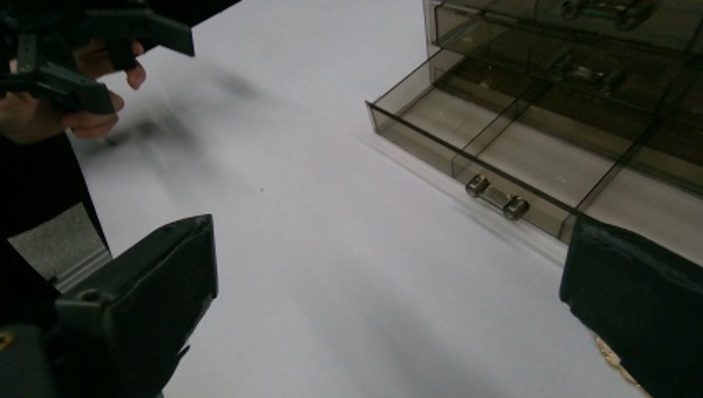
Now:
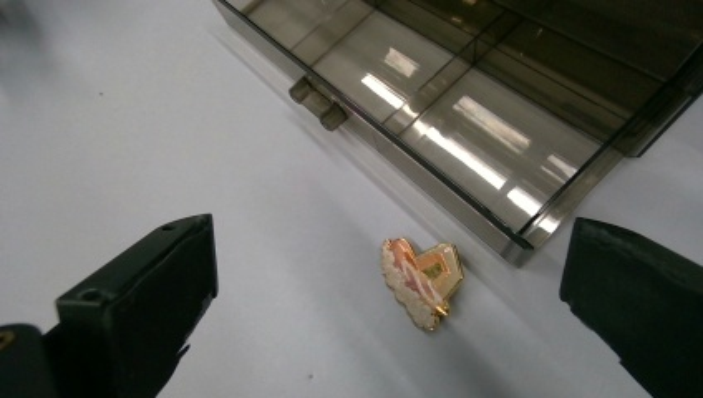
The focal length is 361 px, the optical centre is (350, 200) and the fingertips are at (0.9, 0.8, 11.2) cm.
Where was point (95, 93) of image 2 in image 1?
[256, 189]
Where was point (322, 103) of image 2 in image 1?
[502, 197]
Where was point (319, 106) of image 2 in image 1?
[501, 199]
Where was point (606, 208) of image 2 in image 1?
out of view
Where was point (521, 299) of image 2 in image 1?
out of view
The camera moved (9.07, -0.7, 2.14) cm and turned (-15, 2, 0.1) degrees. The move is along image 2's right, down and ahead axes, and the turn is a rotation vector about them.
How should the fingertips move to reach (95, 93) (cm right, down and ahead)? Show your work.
In image 1: (256, 189)
Lens distortion: small
Without the rotation = (256, 189) rotated by (15, -2, -0.1) degrees = (238, 91)
Parallax in x = 238 - 95 = 143 px
Pixels from centre = 238 - 350 = -112 px
Depth = (focal length * move right - pixels from centre * move ahead) / parallax = (361 * 9.07 - (-112) * 2.14) / 143 = (3274.27 - (-239.68)) / 143 = 3513.95 / 143 = 24.6 cm
Right of the camera ≈ -17.6 cm
Down from the camera ≈ -7.3 cm
From the fingertips = (right, down, depth) - fingertips = (-17.6, -7.3, 24.6) - (0.9, 0.8, 11.2) = (-18.5, -8.1, 13.4) cm
Between the fingers? no
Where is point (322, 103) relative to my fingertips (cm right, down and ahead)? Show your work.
In image 1: (502, 197)
Lens distortion: small
Without the rotation = (502, 197) rotated by (15, -2, -0.1) degrees = (493, 101)
Parallax in x = 493 - 322 = 171 px
Pixels from centre = 493 - 350 = 143 px
Depth = (focal length * move right - pixels from centre * move ahead) / parallax = (361 * 9.07 - 143 * 2.14) / 171 = (3274.27 - 306.02) / 171 = 2968.25 / 171 = 17.4 cm
Right of the camera = (x - centre x) * depth / focal length = (322 - 350) * 17.4 / 361 = -1.3 cm
Down from the camera = (y - centre y) * depth / focal length = (103 - 200) * 17.4 / 361 = -4.7 cm
From the fingertips = (right, down, depth) - fingertips = (-1.3, -4.7, 17.4) - (0.9, 0.8, 11.2) = (-2.2, -5.5, 6.2) cm
Between the fingers? no
